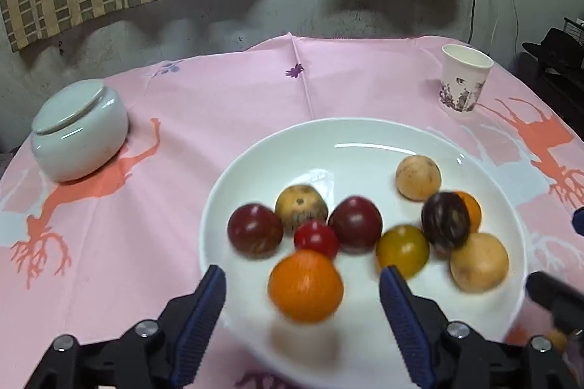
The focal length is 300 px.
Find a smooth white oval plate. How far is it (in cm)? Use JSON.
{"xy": [349, 356], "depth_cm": 16.9}
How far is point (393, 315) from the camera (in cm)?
9.8
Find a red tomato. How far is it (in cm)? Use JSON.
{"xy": [313, 235], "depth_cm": 19.4}
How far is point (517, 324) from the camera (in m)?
0.174
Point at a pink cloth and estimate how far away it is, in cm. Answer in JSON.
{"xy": [91, 260], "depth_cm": 21.6}
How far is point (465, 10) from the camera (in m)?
0.840
